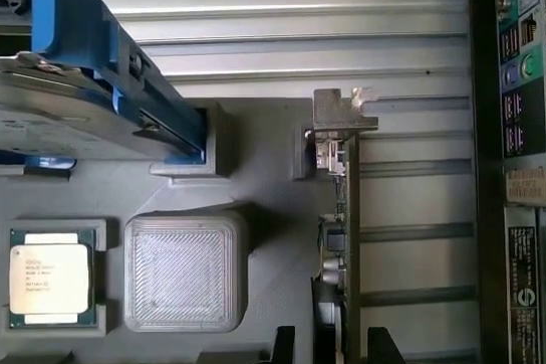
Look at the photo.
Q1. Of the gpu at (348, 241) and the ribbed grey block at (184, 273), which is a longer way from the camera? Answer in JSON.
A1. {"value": "gpu"}

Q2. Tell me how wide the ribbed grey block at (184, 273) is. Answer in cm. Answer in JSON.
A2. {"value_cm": 2.9}

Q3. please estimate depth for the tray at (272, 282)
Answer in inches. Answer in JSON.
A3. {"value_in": 9.2}

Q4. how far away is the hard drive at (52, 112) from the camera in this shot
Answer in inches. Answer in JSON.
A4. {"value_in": 4.5}

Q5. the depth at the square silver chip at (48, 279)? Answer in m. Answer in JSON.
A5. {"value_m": 0.214}

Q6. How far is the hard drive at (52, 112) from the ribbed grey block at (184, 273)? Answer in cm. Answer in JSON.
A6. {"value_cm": 6.5}

